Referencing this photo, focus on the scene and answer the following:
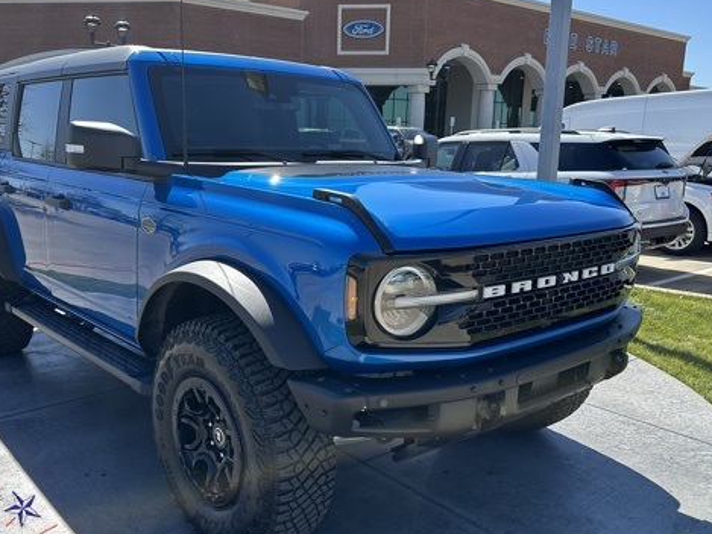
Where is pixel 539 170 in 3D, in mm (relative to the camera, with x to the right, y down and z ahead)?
(1635, -857, 6473)

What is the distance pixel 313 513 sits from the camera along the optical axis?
2.67 meters

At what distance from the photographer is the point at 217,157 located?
3401 millimetres

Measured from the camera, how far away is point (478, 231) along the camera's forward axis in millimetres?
2591

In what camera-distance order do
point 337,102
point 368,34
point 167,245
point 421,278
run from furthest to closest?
point 368,34
point 337,102
point 167,245
point 421,278

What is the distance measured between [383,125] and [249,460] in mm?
2480

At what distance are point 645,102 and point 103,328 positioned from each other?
40.7 feet

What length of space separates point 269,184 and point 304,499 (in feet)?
4.11

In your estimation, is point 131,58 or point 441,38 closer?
point 131,58

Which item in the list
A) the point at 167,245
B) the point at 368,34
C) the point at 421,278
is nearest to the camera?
the point at 421,278

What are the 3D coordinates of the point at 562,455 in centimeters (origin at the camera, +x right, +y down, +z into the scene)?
(115, 106, 398)

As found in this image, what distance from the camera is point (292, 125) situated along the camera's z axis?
12.5 ft

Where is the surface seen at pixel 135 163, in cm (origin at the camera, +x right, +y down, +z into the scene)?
(-103, -49, 326)

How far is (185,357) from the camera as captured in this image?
282 centimetres

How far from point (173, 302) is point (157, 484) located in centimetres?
98

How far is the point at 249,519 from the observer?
2636mm

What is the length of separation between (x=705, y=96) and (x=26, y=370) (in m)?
11.8

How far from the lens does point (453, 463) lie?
151 inches

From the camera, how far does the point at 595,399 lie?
4.88 m

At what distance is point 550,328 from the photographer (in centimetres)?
296

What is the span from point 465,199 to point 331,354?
0.87 m

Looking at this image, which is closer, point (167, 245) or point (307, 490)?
point (307, 490)

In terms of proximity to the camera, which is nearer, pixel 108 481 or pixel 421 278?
pixel 421 278
